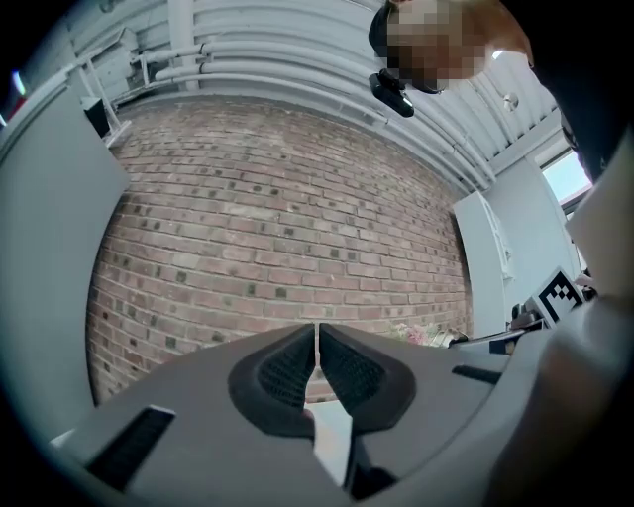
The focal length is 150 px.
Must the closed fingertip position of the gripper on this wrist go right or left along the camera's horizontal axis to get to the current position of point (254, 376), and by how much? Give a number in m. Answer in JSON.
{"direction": "left", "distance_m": 0.031}

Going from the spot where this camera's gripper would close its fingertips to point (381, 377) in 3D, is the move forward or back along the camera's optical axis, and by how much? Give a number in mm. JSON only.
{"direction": "back", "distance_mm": 63}

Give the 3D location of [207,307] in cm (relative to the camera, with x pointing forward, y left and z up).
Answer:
(43.4, 37.8, -19.4)

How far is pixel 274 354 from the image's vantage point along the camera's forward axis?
0.061 meters

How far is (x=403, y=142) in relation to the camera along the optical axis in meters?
1.245

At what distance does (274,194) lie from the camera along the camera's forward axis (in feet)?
2.097

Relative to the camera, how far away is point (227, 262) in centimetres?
49.9

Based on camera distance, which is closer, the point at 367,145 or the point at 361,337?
the point at 361,337

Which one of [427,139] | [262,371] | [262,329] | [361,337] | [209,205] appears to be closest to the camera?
[262,371]

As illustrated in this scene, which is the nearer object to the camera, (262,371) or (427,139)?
(262,371)

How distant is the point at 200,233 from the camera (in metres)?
0.496

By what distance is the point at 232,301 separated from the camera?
467mm

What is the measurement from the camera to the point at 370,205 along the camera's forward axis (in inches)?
31.57

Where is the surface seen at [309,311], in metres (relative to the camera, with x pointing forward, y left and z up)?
(0.537, 0.027, -0.225)

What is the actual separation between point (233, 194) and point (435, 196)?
160.3 centimetres

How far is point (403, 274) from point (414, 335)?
409 millimetres

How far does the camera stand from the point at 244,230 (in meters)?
0.552

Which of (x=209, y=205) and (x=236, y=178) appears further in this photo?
(x=236, y=178)

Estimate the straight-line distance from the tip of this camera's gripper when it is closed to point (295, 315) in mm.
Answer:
454

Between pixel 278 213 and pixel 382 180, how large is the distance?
0.757 m

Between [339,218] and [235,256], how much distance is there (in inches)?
19.15

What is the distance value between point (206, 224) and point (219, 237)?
0.272 feet

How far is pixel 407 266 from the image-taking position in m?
0.756

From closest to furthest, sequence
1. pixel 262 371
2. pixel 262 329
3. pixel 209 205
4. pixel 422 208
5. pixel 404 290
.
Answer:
pixel 262 371
pixel 262 329
pixel 209 205
pixel 404 290
pixel 422 208

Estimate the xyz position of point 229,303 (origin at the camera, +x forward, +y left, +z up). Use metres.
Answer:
(0.462, 0.303, -0.181)

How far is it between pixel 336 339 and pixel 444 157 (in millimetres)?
2220

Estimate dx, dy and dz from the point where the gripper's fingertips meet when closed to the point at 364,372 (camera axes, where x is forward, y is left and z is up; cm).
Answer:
(-5.3, -1.4, -0.4)
